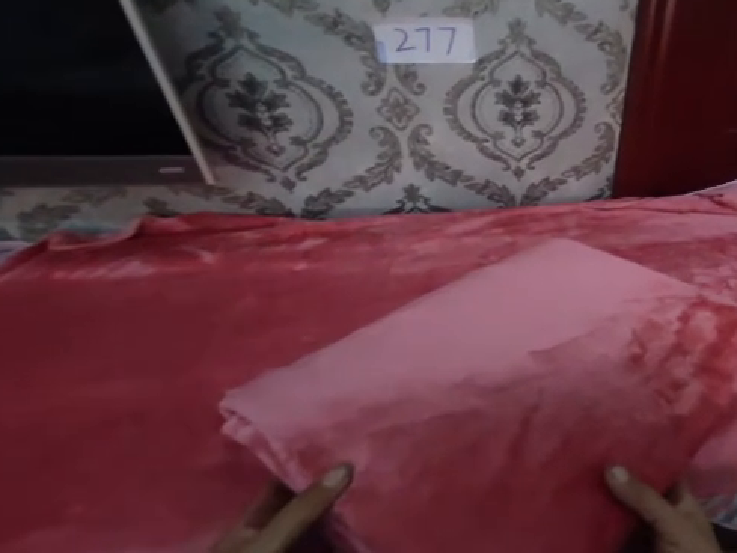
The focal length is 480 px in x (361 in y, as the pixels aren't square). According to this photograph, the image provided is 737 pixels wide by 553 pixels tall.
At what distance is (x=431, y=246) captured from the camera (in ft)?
2.334

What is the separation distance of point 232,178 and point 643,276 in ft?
2.081

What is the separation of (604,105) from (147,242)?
0.719 metres

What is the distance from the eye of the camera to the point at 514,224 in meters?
0.726

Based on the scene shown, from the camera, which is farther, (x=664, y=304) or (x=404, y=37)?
(x=404, y=37)

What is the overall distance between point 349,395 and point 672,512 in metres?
0.235

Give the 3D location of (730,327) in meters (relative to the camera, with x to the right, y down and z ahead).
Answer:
(0.322, 0.070, 0.378)

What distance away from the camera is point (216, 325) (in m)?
0.641

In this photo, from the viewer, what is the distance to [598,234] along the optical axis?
0.670 metres

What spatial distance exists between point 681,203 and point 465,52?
463mm

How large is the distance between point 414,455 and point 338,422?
0.062 meters

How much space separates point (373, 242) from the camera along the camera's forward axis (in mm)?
752

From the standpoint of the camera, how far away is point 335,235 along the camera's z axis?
0.789m

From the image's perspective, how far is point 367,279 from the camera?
2.181ft

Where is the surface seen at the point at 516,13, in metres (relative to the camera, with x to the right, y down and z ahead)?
(0.178, -0.466, 0.589)

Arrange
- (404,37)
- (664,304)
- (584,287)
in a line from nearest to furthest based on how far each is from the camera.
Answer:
(664,304) → (584,287) → (404,37)

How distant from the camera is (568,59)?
622 mm

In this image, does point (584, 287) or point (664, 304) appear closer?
point (664, 304)

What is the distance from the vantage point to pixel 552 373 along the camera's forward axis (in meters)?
0.381

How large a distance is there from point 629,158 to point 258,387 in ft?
2.271

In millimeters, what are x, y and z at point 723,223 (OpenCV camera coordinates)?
(545, -102, 636)

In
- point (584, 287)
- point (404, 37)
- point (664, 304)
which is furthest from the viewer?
point (404, 37)
